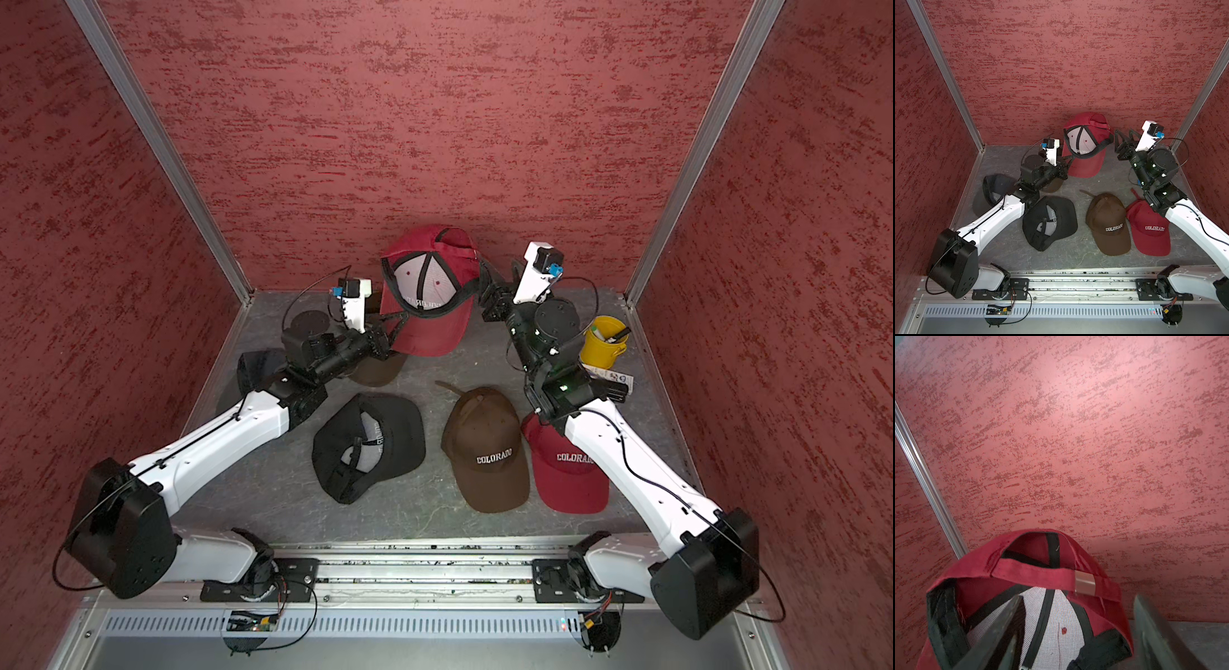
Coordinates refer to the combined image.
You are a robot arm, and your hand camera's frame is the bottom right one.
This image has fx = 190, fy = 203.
The z-distance from the camera to the closed metal buckle at x=1084, y=581 is 17.4cm.
